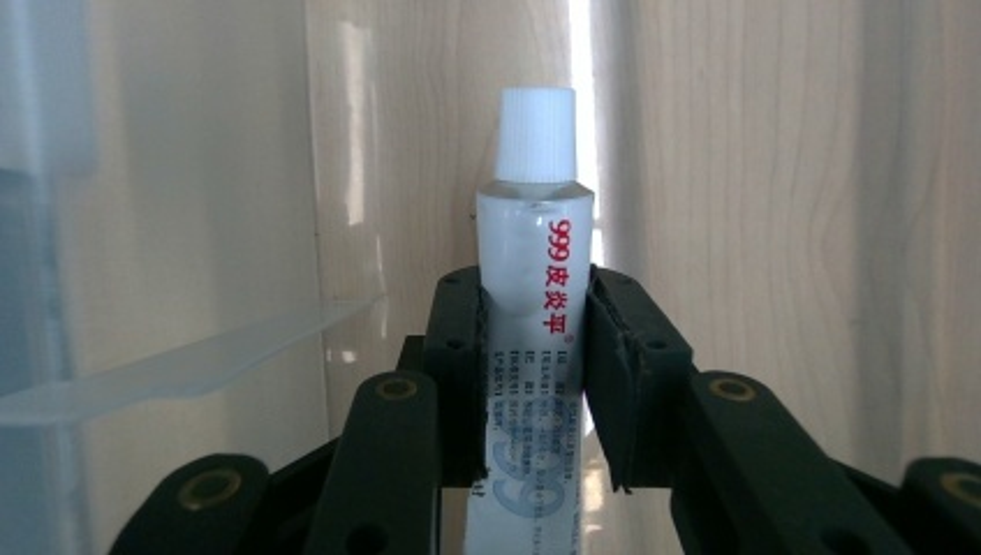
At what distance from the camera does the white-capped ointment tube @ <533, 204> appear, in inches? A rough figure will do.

3 inches

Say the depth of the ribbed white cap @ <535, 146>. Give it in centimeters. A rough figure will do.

9 centimeters

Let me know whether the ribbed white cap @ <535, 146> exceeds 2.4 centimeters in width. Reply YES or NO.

NO

